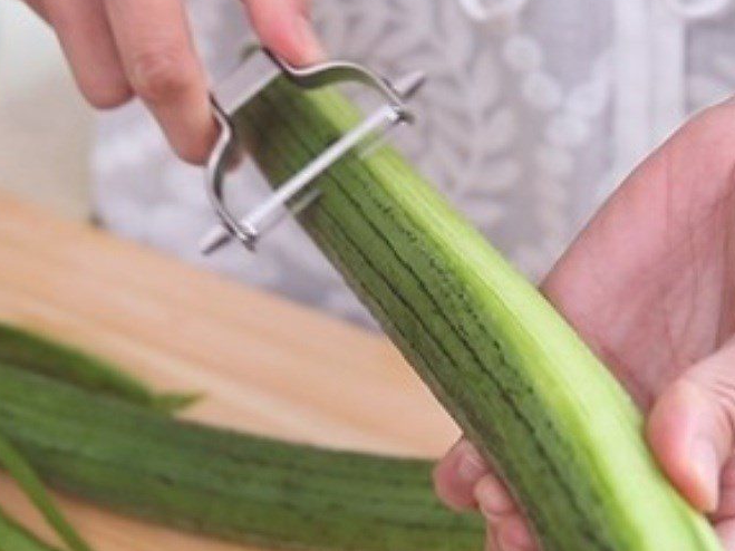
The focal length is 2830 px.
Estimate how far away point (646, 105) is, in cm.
80.2
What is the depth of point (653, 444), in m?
0.556
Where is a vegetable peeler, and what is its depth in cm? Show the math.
Pixel: (306, 179)
Edge pixels: (201, 243), (422, 74)
Apparent size = sqrt((422 - 201)^2 + (243 - 74)^2) = 278 px
Actual size: about 6.8 cm
Depth = focal length * actual size / apparent size = 2830 * 6.8 / 278 = 69.2 cm
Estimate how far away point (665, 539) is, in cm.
53.7
